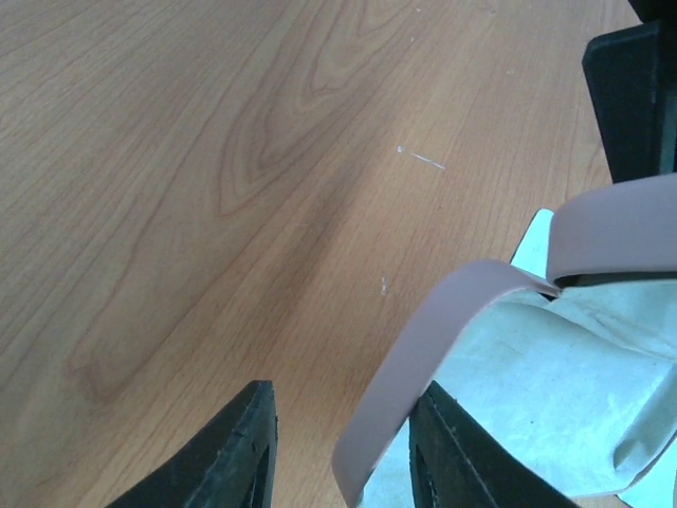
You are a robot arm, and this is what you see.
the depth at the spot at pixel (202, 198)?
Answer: ~0.20 m
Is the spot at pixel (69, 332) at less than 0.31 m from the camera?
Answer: yes
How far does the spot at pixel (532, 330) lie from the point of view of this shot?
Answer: ~0.11 m
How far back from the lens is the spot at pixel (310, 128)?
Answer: ~0.24 m
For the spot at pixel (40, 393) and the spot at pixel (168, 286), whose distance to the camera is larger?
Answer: the spot at pixel (168, 286)
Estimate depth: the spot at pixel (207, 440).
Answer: ~0.07 m
